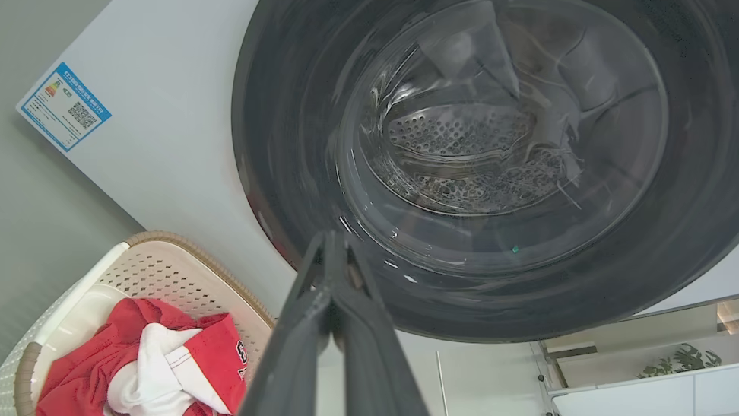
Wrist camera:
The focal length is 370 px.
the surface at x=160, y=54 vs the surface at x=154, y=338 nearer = surface at x=160, y=54
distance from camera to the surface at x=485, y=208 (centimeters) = 44.8
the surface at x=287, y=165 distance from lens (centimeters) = 36.1
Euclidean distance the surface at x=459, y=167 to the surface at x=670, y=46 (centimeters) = 19.3
